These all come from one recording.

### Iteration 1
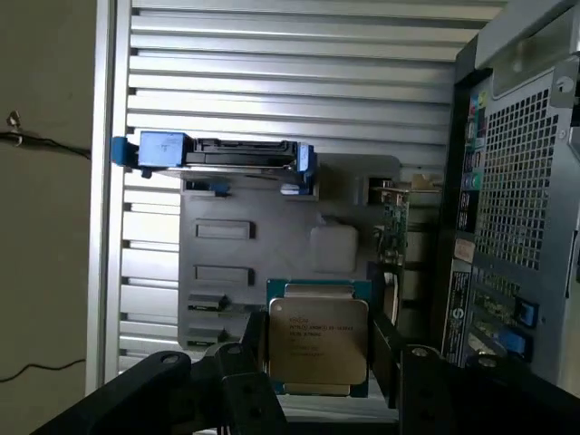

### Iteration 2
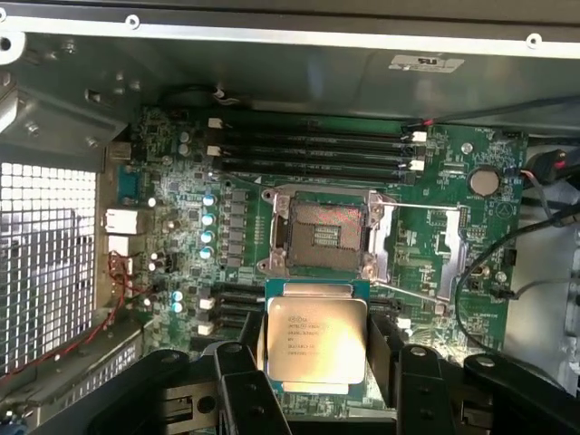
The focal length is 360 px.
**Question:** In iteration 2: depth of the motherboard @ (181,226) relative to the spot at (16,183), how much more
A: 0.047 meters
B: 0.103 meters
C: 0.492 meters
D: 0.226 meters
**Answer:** B

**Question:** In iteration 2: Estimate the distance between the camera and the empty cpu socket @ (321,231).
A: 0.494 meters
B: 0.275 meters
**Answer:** B


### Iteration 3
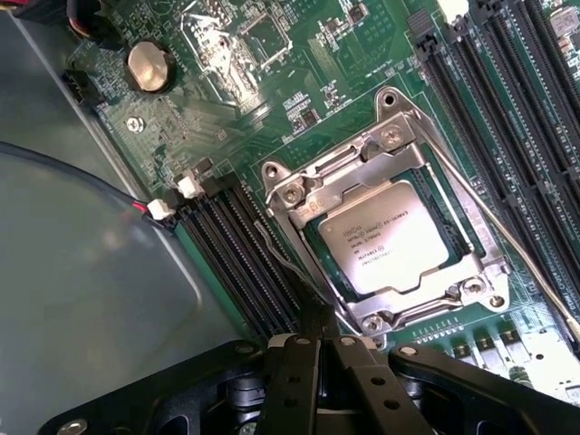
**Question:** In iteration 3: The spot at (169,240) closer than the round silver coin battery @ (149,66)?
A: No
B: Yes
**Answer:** A


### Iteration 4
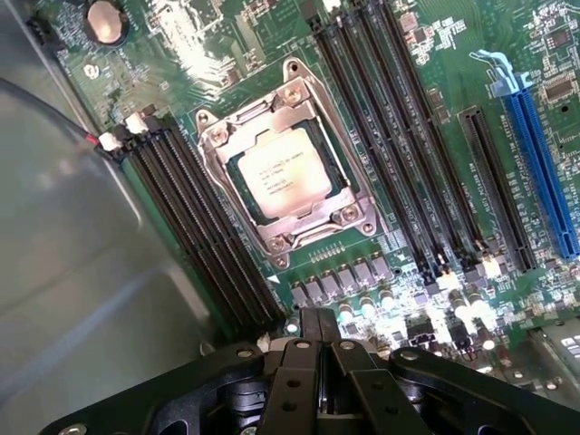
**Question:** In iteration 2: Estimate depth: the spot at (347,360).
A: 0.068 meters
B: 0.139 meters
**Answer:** B

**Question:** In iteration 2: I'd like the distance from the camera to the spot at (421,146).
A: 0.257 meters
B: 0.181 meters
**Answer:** A

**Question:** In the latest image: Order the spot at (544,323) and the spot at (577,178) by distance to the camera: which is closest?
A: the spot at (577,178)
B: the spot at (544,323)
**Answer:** A

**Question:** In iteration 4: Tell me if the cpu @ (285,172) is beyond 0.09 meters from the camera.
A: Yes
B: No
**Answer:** A

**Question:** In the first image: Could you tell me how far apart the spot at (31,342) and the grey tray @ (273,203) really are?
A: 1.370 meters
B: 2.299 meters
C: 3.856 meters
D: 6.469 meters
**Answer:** A

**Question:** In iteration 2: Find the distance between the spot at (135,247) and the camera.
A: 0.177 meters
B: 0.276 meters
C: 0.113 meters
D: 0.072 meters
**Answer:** B

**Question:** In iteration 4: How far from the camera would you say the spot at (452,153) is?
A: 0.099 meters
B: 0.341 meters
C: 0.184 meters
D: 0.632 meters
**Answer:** C

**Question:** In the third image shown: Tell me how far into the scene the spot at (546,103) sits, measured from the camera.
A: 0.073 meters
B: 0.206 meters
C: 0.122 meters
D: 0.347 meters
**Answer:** C

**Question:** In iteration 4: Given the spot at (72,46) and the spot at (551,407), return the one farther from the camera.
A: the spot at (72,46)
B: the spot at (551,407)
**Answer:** A

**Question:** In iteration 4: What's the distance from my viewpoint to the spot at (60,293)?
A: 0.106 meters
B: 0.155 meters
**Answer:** B

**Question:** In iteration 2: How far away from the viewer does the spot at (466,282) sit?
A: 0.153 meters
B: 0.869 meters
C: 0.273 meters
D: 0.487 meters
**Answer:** C

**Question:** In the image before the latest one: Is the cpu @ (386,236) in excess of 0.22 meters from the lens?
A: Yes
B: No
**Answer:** B

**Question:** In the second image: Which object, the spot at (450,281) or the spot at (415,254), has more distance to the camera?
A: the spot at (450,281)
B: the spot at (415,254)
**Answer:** B

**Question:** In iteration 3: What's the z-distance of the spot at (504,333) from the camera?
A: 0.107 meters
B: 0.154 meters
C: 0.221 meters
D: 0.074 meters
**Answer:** B

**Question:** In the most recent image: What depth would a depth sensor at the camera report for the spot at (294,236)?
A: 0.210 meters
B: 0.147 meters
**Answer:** A

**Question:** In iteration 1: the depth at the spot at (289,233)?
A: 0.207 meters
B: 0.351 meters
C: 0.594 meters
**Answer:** B

